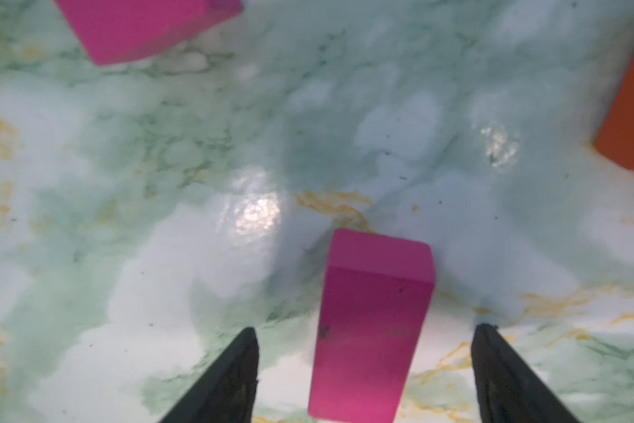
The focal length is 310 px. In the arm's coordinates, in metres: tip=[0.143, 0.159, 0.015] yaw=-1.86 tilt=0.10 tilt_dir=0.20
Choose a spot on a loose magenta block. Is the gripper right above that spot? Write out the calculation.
Loose magenta block: at (371, 281)
Where the gripper would land: (358, 344)
Error right in the image ≈ 0.003 m
Error up in the image ≈ 0.028 m
Image right, in the arm's axes = (cos(yaw), sin(yaw)) = (cos(-1.86), sin(-1.86)) = (-0.285, -0.958)
Image up, in the arm's axes = (-sin(yaw), cos(yaw)) = (0.958, -0.285)
Move = error right * image right + error up * image up = 0.003 * (-0.285, -0.958) + 0.028 * (0.958, -0.285) = (0.026, -0.011) m
Target = tip + move = (0.143, 0.159) + (0.026, -0.011) = (0.169, 0.148) m
Length of the move = sqrt(0.026^2 + (-0.011)^2) = 0.028 m
Lined up (within 0.02 m)? 0.028 >= 0.02, so no
